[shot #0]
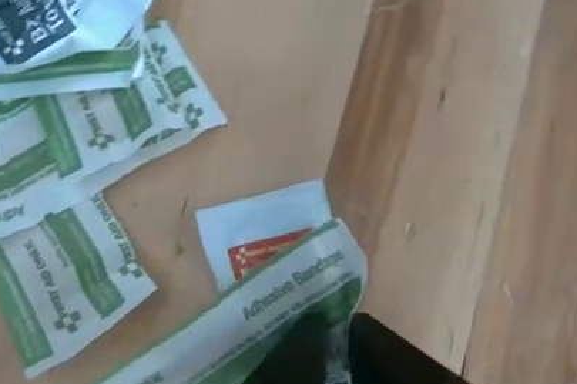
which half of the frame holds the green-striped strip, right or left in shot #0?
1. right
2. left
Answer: 2.
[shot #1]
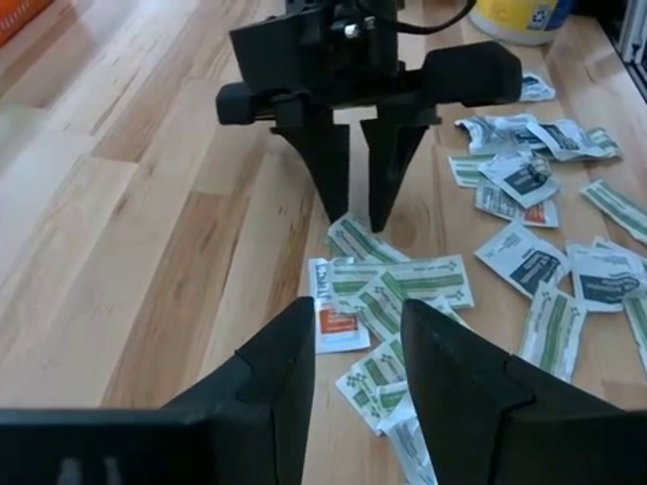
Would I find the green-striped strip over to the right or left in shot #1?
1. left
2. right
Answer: 2.
